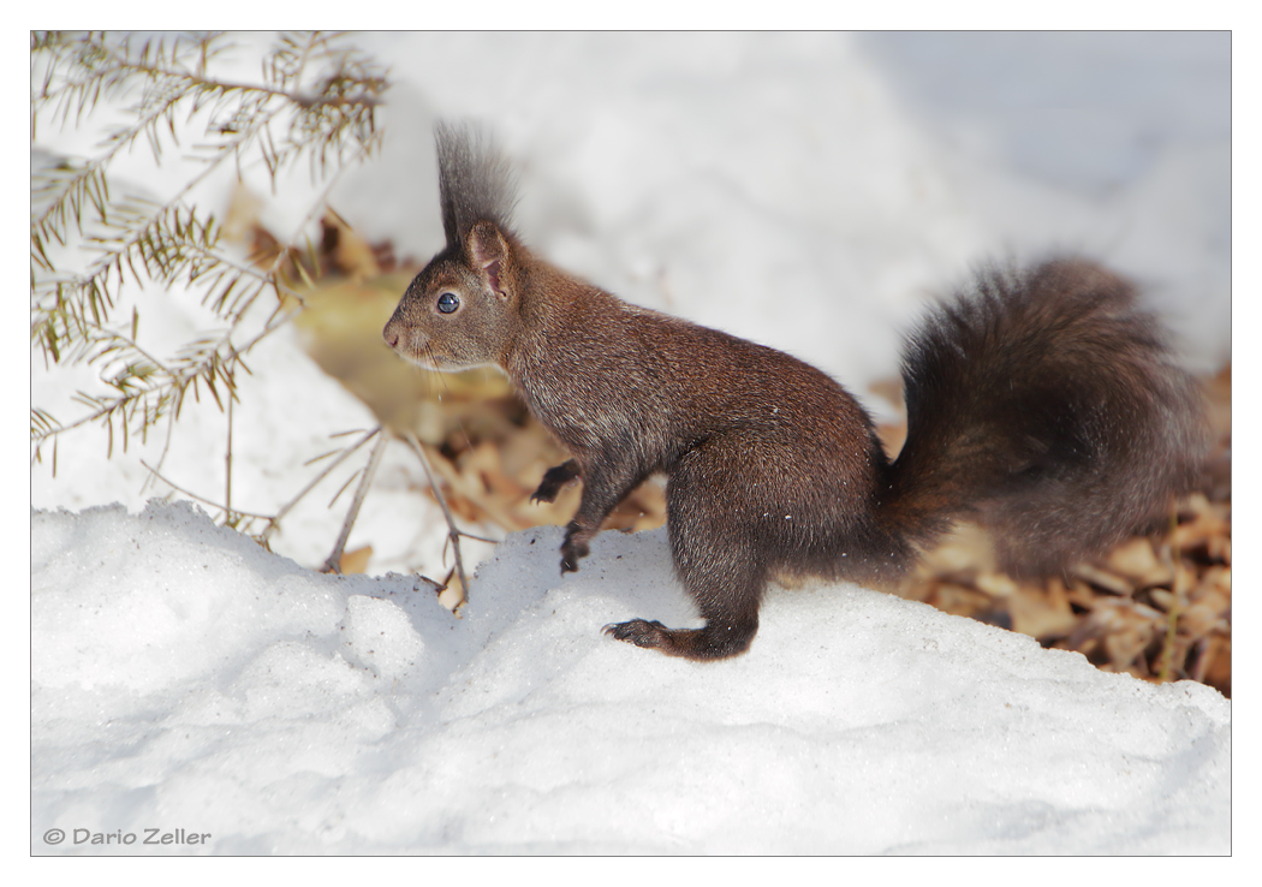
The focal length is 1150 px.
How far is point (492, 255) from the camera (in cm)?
36.2
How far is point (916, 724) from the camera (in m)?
0.306
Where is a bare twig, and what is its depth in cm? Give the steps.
Position in the image: (446, 511)
Edge pixels: (410, 432), (469, 599)
Apparent size = √((469 - 410)² + (599 - 432)²) = 177 px
Actual size ≈ 6.2 cm
Depth = focal length · actual size / apparent size = 1150 · 6.2 / 177 = 40.3 cm
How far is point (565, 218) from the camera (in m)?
0.497
